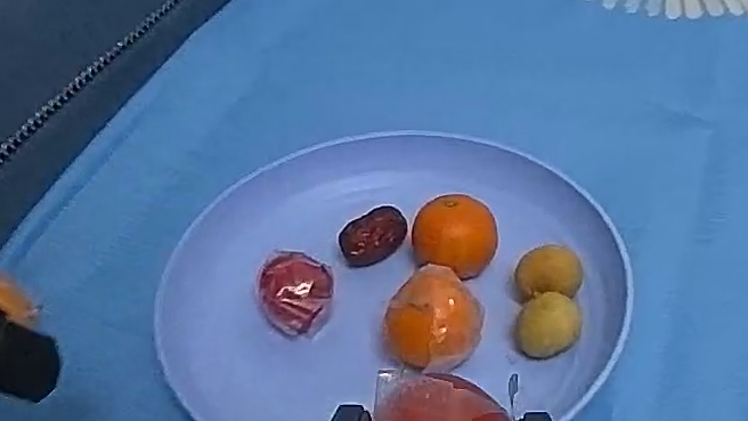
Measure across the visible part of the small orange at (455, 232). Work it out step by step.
Actual span ~ 3.8 cm
Edges: (415, 218), (496, 248)
Apparent span = sqrt((496 - 415)**2 + (248 - 218)**2) = 86 px
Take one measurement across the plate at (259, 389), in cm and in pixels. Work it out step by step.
Actual span ~ 20.2 cm
Edges: (155, 324), (627, 255)
Apparent span = sqrt((627 - 155)**2 + (324 - 255)**2) = 477 px
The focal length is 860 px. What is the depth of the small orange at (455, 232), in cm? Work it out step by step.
Distance from the camera = focal length * actual span / apparent span = 860 * 3.8 / 86 = 38.0 cm
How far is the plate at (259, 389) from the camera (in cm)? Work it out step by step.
Distance from the camera = focal length * actual span / apparent span = 860 * 20.2 / 477 = 36.4 cm
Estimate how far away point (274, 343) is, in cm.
35.9
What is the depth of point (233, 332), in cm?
36.2
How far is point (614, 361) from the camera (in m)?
0.316
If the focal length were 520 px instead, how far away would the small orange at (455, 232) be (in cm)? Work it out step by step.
Distance from the camera = focal length * actual span / apparent span = 520 * 3.8 / 86 = 23.0 cm
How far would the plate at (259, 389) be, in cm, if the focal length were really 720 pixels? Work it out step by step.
Distance from the camera = focal length * actual span / apparent span = 720 * 20.2 / 477 = 30.5 cm
